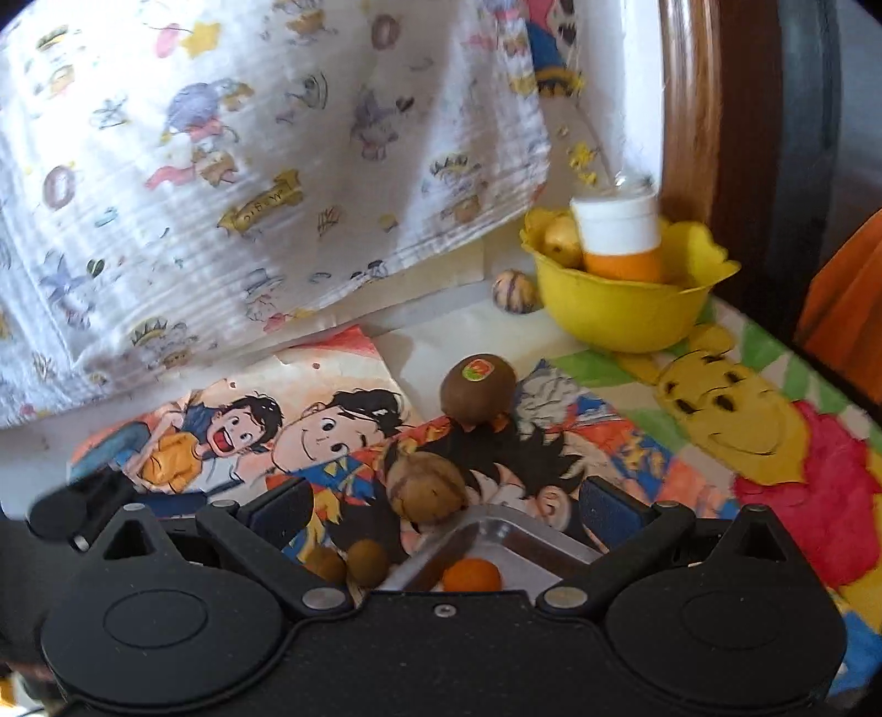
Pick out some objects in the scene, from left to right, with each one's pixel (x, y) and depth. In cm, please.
1. orange cloth: [174, 463], 31.6 cm
2. small brown fruit: [324, 562], 22.3 cm
3. small brown fruit: [367, 563], 22.5 cm
4. small brown fruit: [423, 487], 24.6 cm
5. orange fruit: [467, 574], 20.9 cm
6. brown kiwi: [480, 388], 30.5 cm
7. striped beige fruit: [513, 292], 43.4 cm
8. metal tray: [530, 556], 23.4 cm
9. yellow fruit: [561, 244], 38.3 cm
10. yellow bowl: [619, 316], 32.9 cm
11. white and orange container: [620, 234], 31.7 cm

